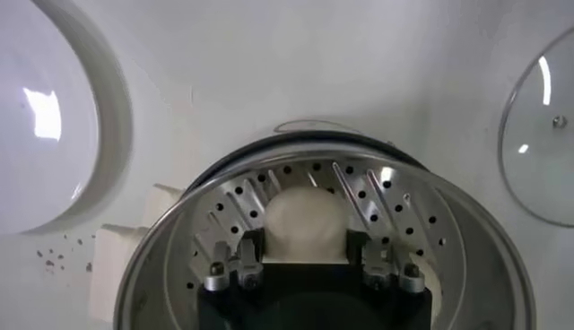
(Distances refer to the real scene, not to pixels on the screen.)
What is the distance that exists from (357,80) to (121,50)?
0.29 m

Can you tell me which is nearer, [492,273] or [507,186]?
[492,273]

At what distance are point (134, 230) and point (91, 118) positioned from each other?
0.21 metres

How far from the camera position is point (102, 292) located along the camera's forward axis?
227 millimetres

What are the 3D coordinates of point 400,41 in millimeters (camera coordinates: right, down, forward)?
(135, -155, 363)

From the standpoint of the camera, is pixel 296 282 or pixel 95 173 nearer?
pixel 296 282

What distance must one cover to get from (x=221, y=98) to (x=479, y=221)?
30.4 centimetres

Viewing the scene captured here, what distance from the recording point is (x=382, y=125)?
39.0cm

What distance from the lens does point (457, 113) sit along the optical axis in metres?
0.39

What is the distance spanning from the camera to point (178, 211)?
0.22 m

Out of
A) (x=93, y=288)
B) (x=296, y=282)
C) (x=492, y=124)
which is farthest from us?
(x=492, y=124)

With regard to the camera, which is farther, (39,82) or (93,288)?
(39,82)

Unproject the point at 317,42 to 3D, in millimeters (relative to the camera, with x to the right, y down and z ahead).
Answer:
(34, -153, 360)

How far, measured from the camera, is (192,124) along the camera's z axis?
38.3 centimetres

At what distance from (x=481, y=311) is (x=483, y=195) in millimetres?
215

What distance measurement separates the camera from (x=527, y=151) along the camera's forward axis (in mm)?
401

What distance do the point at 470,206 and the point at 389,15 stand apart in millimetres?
268

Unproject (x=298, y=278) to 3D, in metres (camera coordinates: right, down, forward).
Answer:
(0.004, 0.058, 0.156)

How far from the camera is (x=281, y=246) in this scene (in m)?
0.23

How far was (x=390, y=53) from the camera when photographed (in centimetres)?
36.6

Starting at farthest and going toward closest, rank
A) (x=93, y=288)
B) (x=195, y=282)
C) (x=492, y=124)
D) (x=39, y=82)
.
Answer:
(x=492, y=124) → (x=39, y=82) → (x=195, y=282) → (x=93, y=288)

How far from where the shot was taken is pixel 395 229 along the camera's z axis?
0.872 feet

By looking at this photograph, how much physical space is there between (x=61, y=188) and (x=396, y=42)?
18.30 inches
